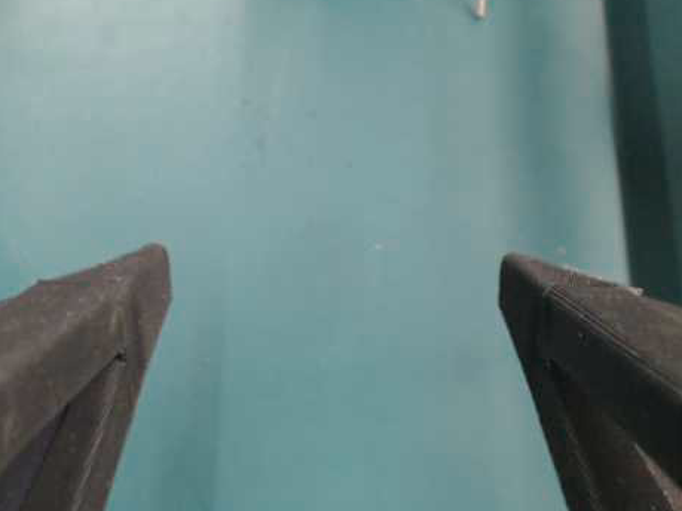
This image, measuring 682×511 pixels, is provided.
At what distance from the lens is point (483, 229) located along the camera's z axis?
25.8cm

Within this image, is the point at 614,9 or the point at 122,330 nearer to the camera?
the point at 122,330

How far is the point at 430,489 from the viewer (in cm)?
22.9

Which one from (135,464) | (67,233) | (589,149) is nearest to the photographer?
(135,464)

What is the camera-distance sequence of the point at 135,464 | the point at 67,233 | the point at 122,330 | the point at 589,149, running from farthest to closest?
the point at 589,149 > the point at 67,233 > the point at 135,464 > the point at 122,330

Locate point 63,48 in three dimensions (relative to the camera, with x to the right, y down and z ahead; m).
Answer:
(-0.082, -0.061, 0.274)

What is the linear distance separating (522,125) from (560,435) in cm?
14.8

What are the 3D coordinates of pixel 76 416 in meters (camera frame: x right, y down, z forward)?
(-0.038, 0.023, 0.135)

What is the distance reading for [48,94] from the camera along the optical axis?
26.7 cm

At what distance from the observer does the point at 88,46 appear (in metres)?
0.275

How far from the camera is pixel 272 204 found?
25.7cm

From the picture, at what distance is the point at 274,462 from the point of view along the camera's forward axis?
229 millimetres

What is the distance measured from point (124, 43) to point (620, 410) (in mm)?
202

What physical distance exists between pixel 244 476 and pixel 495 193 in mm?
102

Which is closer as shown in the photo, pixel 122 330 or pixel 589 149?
pixel 122 330

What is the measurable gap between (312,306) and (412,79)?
0.077 m

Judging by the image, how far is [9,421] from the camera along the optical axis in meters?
0.096

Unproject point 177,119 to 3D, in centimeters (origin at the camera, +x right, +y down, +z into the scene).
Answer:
(-4.6, -3.9, 26.6)

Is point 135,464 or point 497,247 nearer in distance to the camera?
point 135,464

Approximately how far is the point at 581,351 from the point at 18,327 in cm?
7.3

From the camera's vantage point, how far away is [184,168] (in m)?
0.260

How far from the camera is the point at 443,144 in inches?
10.55
